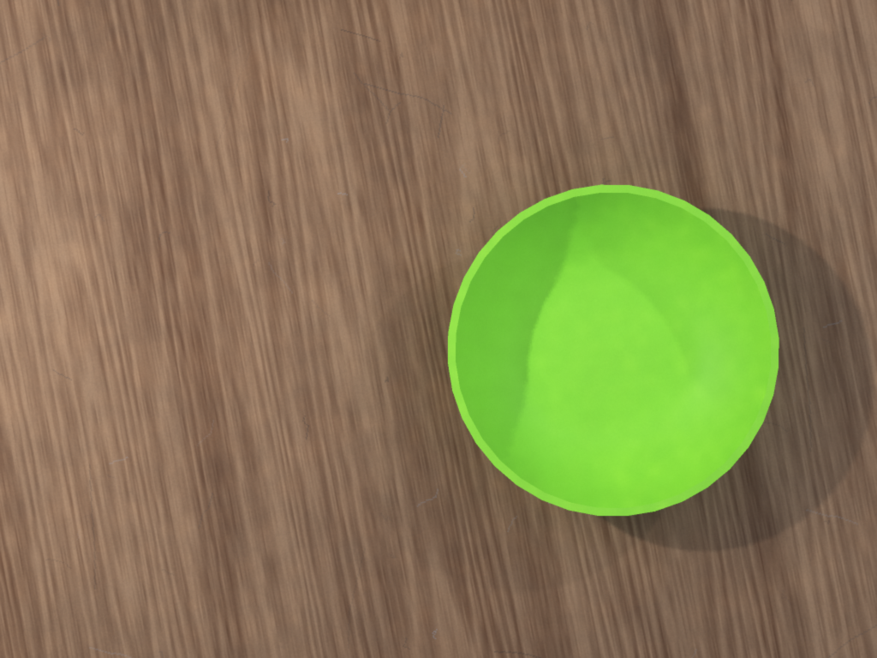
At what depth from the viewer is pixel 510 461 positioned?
654 millimetres

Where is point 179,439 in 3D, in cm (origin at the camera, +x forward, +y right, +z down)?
(68.0, -10.4, 4.4)

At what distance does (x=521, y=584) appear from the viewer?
2.224 ft

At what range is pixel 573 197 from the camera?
65.3cm

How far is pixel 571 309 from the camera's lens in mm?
678

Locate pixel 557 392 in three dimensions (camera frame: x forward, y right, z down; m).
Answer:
(0.676, 0.048, 0.025)

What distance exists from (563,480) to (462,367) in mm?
60

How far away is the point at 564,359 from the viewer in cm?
67.7

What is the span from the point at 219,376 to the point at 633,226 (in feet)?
0.575

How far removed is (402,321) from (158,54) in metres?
0.146

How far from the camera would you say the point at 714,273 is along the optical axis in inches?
26.21

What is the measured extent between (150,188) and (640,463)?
224 millimetres

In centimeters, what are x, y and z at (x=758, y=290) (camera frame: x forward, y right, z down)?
(65.2, 12.3, -1.5)

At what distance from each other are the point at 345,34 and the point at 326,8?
13mm

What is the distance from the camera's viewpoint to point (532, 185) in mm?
683

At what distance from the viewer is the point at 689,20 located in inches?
27.00

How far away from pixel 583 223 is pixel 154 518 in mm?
207

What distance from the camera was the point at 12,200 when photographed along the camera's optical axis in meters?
0.683
